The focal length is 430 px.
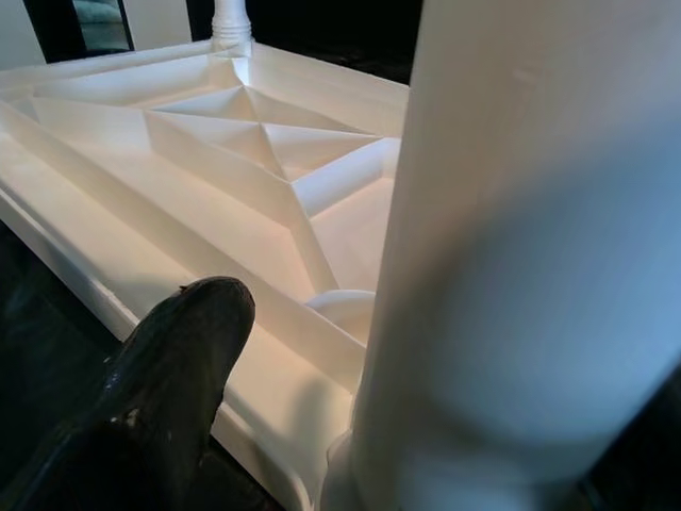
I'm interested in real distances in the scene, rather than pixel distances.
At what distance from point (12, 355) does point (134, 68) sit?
0.302 metres

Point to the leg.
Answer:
(532,267)

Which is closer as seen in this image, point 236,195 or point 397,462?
point 397,462

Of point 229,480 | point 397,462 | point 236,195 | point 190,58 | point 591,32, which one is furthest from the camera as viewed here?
point 190,58

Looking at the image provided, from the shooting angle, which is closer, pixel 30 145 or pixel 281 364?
pixel 281 364

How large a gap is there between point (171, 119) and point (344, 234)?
16.4 cm

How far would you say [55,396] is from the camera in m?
0.165

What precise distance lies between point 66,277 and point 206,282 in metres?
0.150

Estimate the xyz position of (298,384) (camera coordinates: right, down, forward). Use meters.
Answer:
(-0.014, 0.045, 0.142)

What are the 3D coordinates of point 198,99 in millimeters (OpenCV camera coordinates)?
(-115, -121, 345)

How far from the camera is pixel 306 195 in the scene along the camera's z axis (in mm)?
246

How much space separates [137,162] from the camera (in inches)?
11.49

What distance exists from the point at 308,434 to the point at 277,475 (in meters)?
0.014

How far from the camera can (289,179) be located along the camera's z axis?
27.4 centimetres

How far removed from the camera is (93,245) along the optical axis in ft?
0.640

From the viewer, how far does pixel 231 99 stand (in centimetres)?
36.3

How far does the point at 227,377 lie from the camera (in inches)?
3.25

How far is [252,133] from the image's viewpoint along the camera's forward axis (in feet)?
0.968
